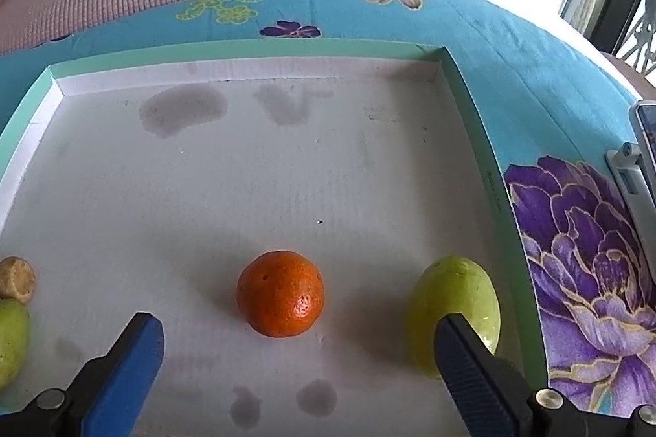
Query: If the robot clears objects from right to left in the image, which does it pick first, the orange at column 282, row 285 or the yellow-green fruit at column 454, row 285?
Result: The yellow-green fruit
Query: From the viewpoint of someone looking back toward the camera, is the yellow-green fruit at column 454, row 285 on their left or right?
Result: Left
